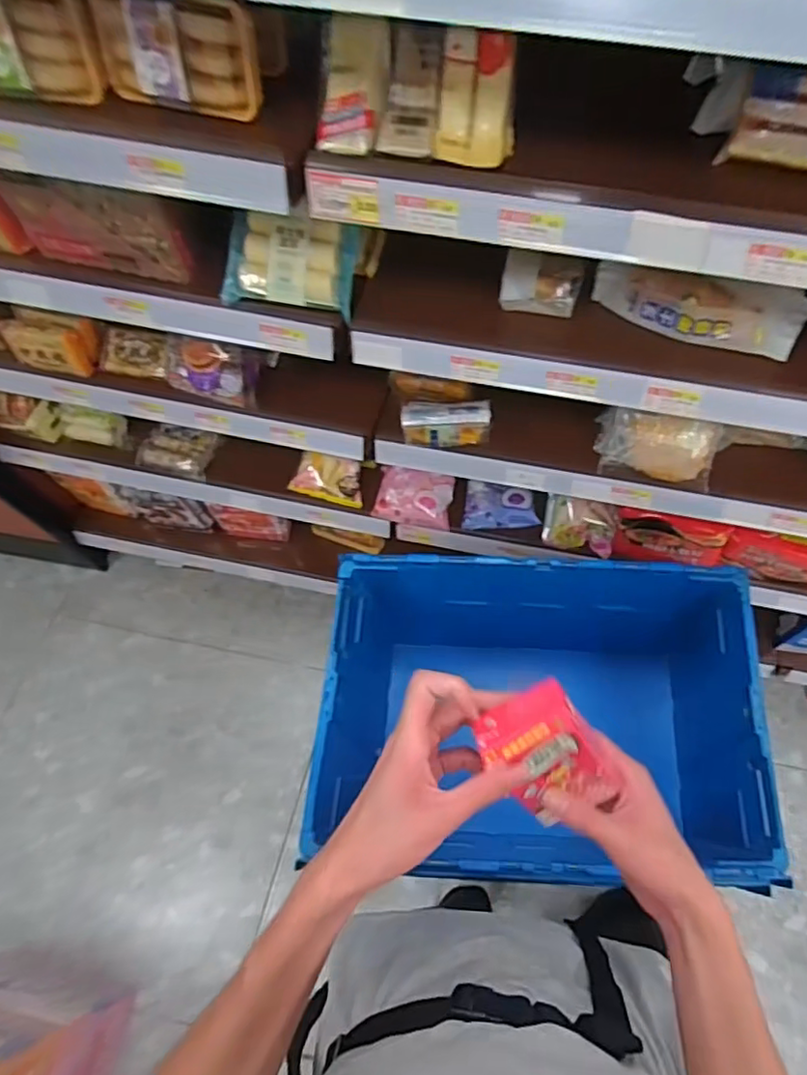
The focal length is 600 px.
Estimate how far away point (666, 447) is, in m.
0.859
